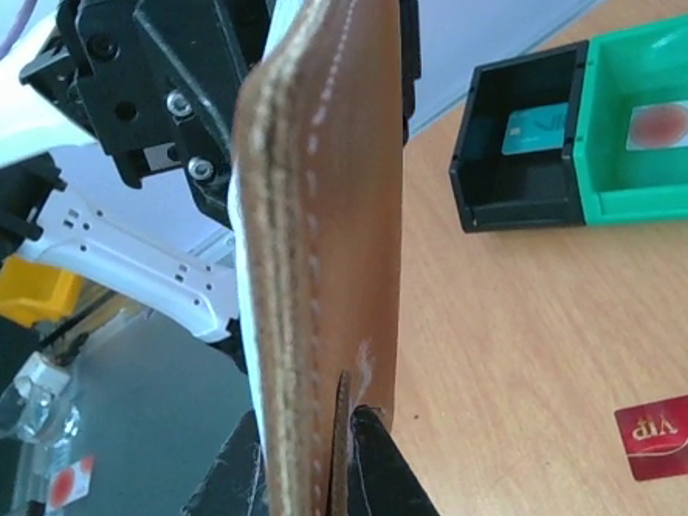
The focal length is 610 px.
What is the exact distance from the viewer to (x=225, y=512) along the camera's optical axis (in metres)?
0.063

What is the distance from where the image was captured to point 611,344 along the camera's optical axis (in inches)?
20.39

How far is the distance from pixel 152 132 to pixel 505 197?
51.1 centimetres

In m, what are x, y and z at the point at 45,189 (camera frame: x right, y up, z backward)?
(-0.240, 0.055, -0.473)

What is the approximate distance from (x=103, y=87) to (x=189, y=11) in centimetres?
4.2

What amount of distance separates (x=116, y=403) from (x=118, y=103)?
77.7cm

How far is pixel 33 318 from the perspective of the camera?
0.991 metres

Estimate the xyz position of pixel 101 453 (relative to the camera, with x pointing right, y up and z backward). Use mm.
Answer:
(-332, -267, -825)

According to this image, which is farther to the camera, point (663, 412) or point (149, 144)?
point (663, 412)

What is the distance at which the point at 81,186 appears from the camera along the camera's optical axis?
2.682 feet

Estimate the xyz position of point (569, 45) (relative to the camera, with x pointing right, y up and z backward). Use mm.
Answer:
(221, 209, -599)

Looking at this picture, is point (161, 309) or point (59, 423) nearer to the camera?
point (161, 309)

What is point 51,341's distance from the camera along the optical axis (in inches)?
42.14

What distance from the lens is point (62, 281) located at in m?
0.958

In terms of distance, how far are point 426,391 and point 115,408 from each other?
0.490 m

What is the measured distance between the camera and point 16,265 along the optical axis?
1.027 meters

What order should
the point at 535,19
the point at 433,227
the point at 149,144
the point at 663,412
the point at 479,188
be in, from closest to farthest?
the point at 149,144
the point at 663,412
the point at 479,188
the point at 433,227
the point at 535,19

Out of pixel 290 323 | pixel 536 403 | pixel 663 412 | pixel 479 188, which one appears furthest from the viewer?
pixel 479 188

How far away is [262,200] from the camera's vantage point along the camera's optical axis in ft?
0.197

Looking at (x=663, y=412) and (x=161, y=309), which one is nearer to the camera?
(x=663, y=412)

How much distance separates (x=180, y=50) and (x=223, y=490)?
0.356ft

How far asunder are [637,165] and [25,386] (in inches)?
33.82

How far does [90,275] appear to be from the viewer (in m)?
0.506
